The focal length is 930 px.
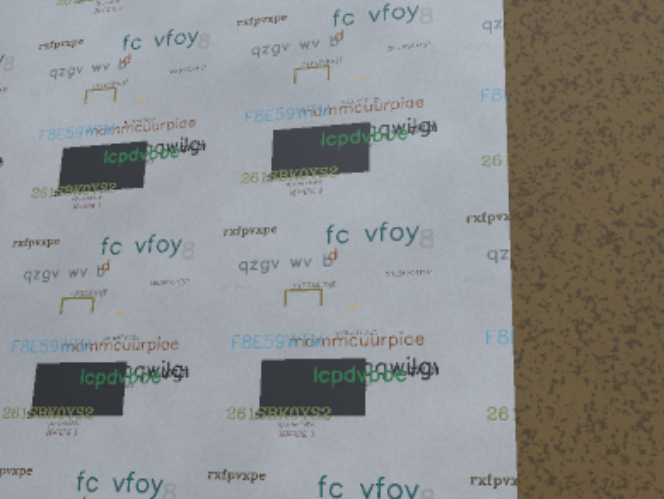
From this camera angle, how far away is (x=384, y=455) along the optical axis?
0.20m

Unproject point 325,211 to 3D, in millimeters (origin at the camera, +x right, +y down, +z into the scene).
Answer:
(-2, -9, 218)

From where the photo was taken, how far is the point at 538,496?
0.617 feet

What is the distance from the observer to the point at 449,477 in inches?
7.58

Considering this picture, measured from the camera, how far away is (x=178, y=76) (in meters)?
0.24

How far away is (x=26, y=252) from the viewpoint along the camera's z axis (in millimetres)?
232

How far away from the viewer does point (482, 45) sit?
0.22m

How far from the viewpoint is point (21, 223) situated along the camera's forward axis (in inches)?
9.28

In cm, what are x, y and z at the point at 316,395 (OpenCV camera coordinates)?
(-0.3, 3.2, 20.4)

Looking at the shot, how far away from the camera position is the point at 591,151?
0.21 m

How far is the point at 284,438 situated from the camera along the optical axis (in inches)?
7.98
